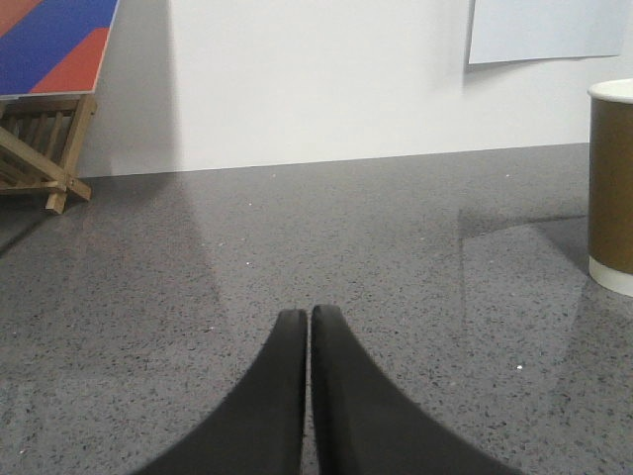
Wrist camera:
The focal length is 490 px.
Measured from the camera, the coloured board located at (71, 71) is 45 cm away.
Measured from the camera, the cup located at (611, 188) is 31 cm away.
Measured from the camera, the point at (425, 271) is 36 cm away.
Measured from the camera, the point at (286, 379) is 8 cm away.
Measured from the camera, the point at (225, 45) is 64 cm away.
